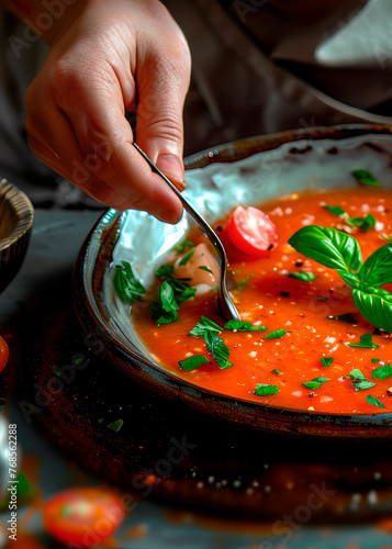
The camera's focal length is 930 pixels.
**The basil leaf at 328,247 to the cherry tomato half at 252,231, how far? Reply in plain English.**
Straight line: 2.1 in.

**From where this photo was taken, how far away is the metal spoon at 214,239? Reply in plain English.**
Approximately 19.1 in.

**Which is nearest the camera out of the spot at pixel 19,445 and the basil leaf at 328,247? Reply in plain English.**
The spot at pixel 19,445, I think.

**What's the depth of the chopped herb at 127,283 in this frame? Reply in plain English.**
About 18.8 in.

